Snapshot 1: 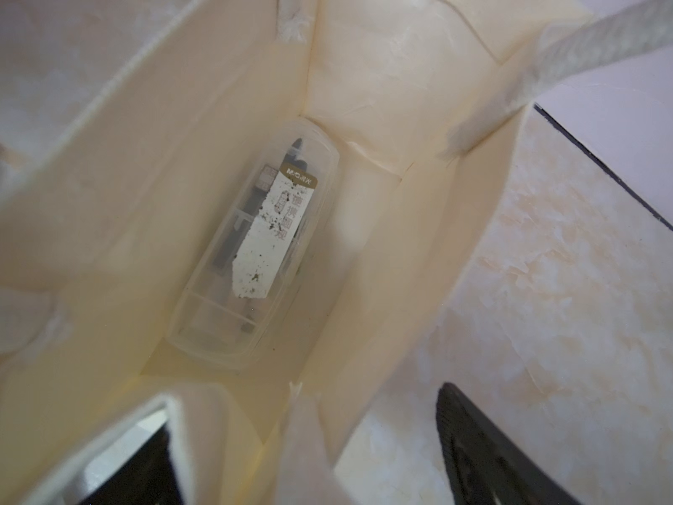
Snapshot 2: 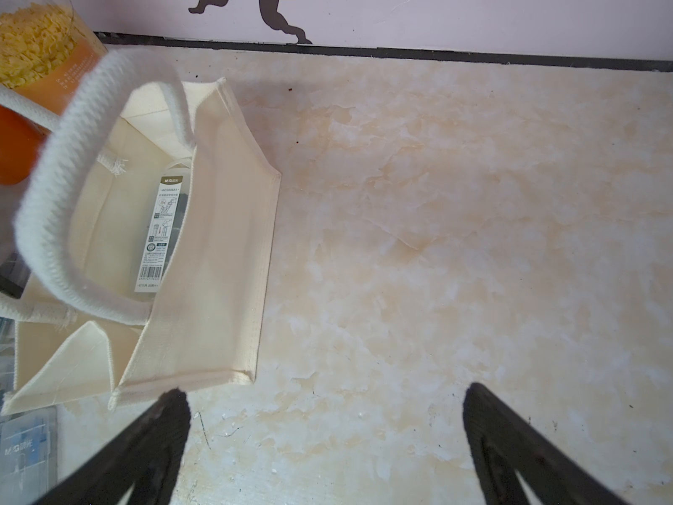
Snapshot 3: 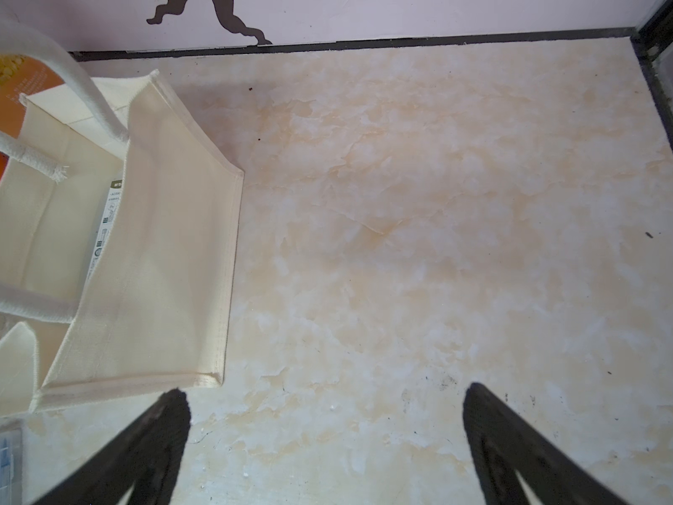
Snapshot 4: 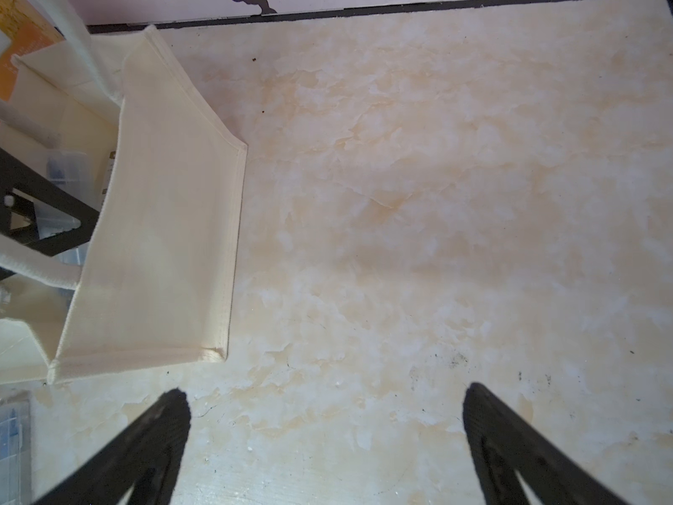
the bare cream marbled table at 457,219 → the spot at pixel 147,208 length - 290 millimetres
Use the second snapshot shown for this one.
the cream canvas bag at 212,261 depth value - 233 millimetres
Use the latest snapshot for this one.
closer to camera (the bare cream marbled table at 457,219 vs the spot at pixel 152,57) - The spot at pixel 152,57
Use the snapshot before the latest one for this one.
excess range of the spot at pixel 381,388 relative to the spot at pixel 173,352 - 43 millimetres
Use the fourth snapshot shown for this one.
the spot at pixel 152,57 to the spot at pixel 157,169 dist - 81 millimetres
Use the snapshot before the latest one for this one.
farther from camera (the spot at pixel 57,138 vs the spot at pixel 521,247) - The spot at pixel 521,247
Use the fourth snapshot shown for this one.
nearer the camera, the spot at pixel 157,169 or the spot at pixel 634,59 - The spot at pixel 157,169
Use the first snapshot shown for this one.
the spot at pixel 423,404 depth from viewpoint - 222 millimetres
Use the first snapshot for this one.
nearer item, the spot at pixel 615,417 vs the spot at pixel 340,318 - The spot at pixel 340,318
